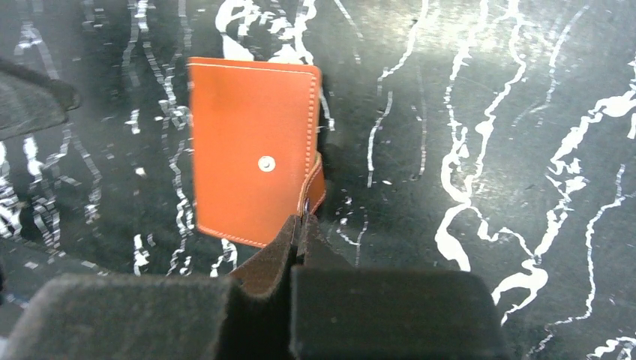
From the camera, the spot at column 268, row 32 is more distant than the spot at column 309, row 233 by 6.3 centimetres.
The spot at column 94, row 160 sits 23.3 centimetres from the camera.
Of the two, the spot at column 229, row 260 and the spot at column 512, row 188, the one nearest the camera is the spot at column 512, row 188.
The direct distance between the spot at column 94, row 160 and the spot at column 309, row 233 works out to 20.1 centimetres.
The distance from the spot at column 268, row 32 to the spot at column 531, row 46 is 13.1 centimetres.
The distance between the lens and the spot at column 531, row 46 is 15.1 centimetres.
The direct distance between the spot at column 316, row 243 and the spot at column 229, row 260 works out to 14.6 centimetres.
